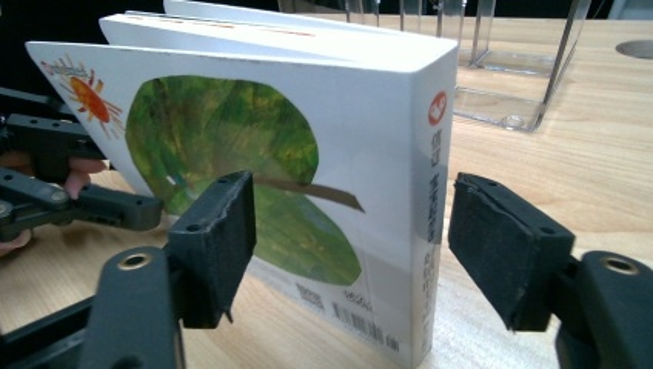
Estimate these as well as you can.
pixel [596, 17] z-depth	138.0 centimetres.
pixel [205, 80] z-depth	9.1 centimetres.
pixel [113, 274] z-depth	6.1 centimetres.
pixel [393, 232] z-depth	8.2 centimetres.
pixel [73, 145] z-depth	20.3 centimetres.
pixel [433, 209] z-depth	8.2 centimetres.
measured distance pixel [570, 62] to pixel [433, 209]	34.1 centimetres.
